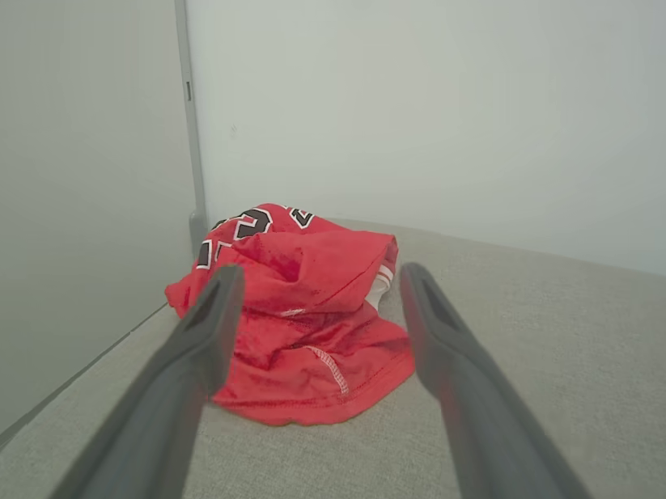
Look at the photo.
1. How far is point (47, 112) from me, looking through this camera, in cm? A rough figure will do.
56 cm
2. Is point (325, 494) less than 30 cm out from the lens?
yes
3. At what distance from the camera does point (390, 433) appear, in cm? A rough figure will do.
26 cm
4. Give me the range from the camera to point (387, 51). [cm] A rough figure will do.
65 cm
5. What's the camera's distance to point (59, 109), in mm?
580 mm
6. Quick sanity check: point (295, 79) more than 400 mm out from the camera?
yes
